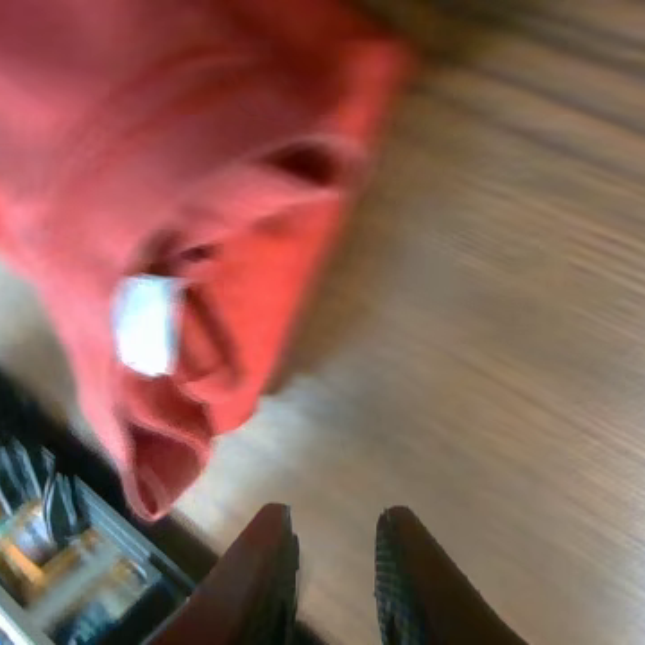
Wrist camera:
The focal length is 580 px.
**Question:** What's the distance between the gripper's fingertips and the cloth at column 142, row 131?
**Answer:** 93 millimetres

